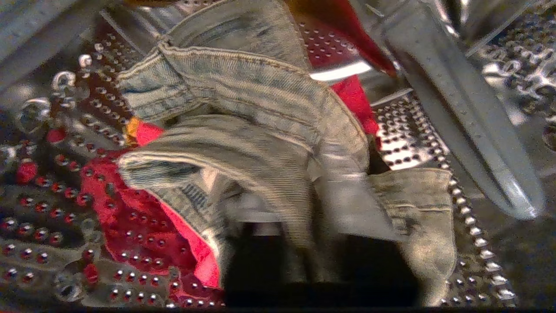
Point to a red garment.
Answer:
[143, 217]

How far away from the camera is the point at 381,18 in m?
0.40

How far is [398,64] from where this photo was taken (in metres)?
0.41

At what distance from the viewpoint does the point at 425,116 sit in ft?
1.17
